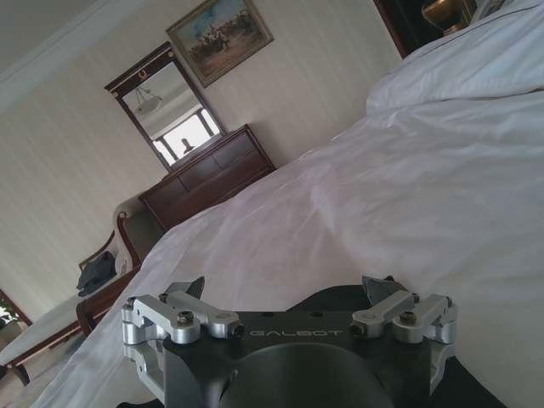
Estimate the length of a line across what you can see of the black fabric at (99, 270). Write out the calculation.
True span ≈ 42.3 cm
Opposite edges: (77, 288), (114, 260)
Span in the image = √((114 - 77)² + (288 - 260)²) = 46 px
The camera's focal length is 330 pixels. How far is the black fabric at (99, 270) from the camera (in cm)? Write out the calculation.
Distance = focal length · true span / span in the image = 330 · 42.3 / 46 = 303.5 cm
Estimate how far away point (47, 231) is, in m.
3.479
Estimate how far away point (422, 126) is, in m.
0.731
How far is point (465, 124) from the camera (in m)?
0.593
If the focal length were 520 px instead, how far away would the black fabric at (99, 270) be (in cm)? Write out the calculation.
Distance = focal length · true span / span in the image = 520 · 42.3 / 46 = 478.2 cm
